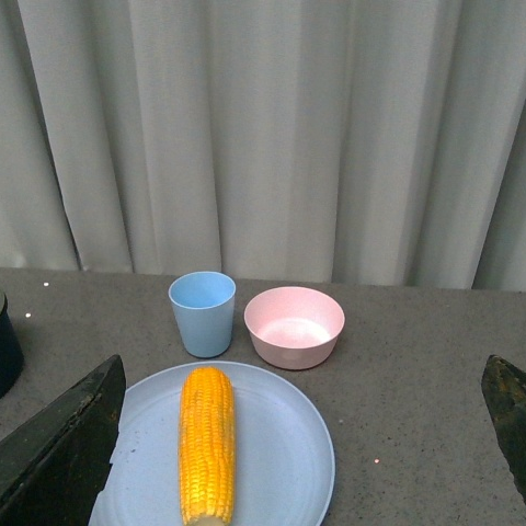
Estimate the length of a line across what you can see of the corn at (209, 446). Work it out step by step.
Real size ≈ 4.8 cm
Endpoints: (179, 446), (235, 446)
Apparent size = 235 - 179 = 56 px
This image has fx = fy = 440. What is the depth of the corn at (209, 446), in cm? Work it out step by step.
Depth = focal length * real size / apparent size = 440 * 4.8 / 56 = 37.7 cm
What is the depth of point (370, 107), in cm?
56.0
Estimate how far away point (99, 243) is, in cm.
67.4
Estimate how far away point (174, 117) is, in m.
0.548
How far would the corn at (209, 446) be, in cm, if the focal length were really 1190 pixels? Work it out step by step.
Depth = focal length * real size / apparent size = 1190 * 4.8 / 56 = 102.0 cm
